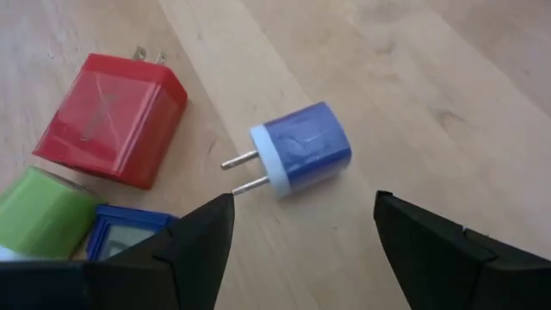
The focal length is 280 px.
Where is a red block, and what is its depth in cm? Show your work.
Position in the image: (109, 132)
Edges: (90, 173), (138, 61)
Apparent size = sqrt((138 - 90)**2 + (173 - 61)**2) = 122 px
Real size ~ 5.6 cm
Distance from the camera = focal length * real size / apparent size = 280 * 5.6 / 122 = 12.9 cm
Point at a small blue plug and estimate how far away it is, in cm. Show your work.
Position in the image: (303, 151)
Edges: (270, 120), (299, 188)
Apparent size = sqrt((299 - 270)**2 + (188 - 120)**2) = 74 px
Real size ~ 3.0 cm
Distance from the camera = focal length * real size / apparent size = 280 * 3.0 / 74 = 11.4 cm
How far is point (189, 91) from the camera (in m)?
0.156
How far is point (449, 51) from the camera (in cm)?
15.1
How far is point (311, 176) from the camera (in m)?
0.112
